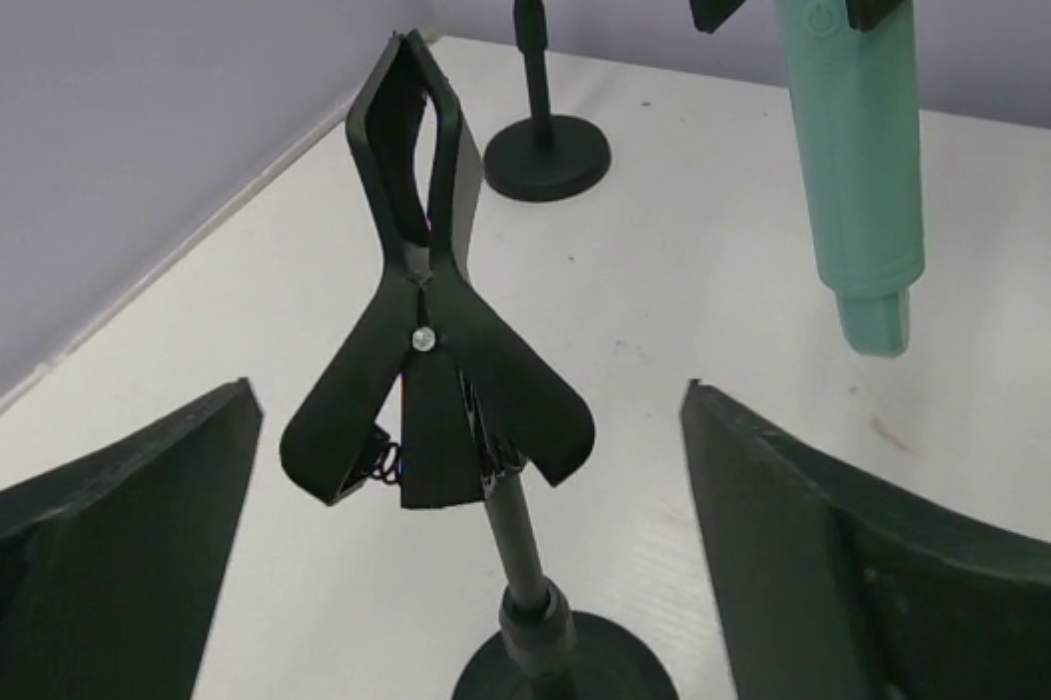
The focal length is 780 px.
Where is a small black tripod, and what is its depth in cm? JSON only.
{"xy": [565, 697], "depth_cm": 31.2}
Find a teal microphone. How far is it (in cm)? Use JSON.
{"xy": [852, 80], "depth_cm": 20.6}
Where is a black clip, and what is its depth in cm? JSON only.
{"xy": [485, 407], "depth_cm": 12.6}
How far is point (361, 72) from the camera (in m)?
0.829
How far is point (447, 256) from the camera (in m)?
0.129
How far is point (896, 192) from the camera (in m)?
0.225
